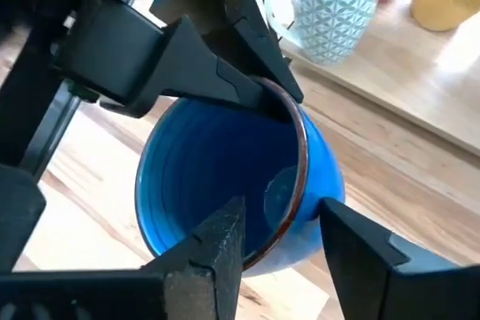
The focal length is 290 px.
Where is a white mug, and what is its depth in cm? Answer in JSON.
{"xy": [331, 20], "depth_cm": 25.8}
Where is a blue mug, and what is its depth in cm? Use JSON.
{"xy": [224, 154], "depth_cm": 16.7}
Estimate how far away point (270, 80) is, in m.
0.12
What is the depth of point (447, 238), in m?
0.31
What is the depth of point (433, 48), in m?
0.33
